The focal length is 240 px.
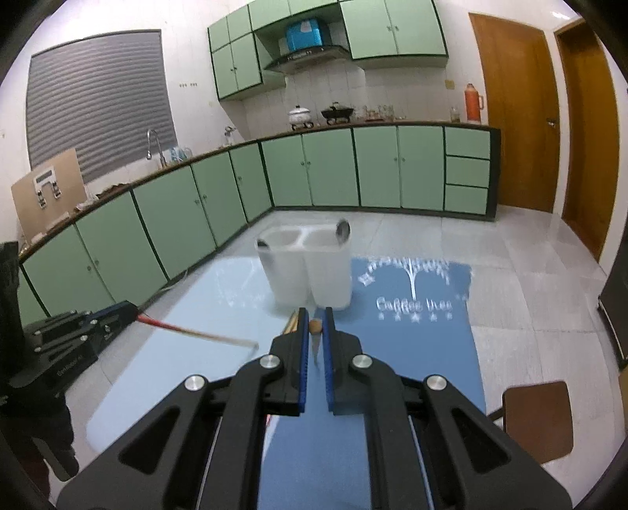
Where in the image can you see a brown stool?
(537, 416)

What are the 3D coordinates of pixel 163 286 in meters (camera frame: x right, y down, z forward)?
(-1.058, 0.208, 1.438)

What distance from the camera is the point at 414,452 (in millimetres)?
40

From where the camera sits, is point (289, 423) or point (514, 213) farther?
point (514, 213)

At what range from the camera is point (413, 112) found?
1.846 metres

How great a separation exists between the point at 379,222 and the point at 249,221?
1.165 meters

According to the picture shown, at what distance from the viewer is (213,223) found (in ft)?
5.756

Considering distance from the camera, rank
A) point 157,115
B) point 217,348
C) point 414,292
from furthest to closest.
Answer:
point 157,115 > point 414,292 > point 217,348

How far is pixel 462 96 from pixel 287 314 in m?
2.408

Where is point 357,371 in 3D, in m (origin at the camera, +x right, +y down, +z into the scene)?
(0.014, 0.038, 0.072)

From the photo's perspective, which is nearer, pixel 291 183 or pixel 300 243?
pixel 300 243

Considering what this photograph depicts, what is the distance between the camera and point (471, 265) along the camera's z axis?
120.8 cm

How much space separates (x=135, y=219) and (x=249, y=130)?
6.718 ft

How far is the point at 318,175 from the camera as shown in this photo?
2.094 metres

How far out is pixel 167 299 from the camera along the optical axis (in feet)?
4.522

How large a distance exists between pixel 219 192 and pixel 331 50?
5.074ft

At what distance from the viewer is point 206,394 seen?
6.0 centimetres

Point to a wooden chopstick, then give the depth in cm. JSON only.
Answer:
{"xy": [315, 326], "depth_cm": 12.1}

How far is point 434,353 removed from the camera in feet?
0.954
